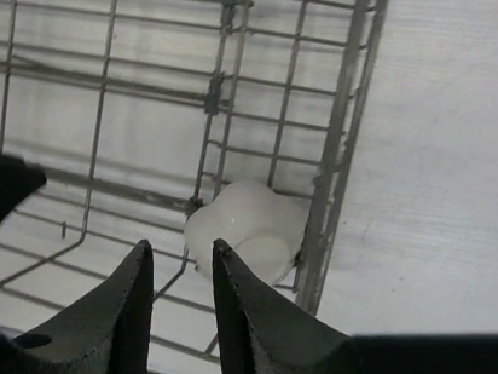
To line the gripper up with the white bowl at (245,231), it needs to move 4.4 cm to the right.
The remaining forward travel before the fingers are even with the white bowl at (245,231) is 11.8 cm.
